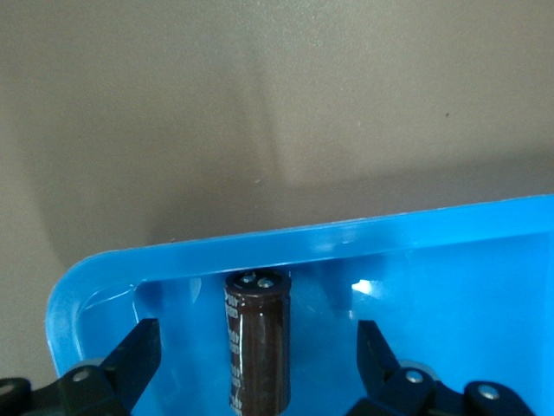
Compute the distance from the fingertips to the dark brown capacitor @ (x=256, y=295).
Around 4.0 centimetres, I'd say.

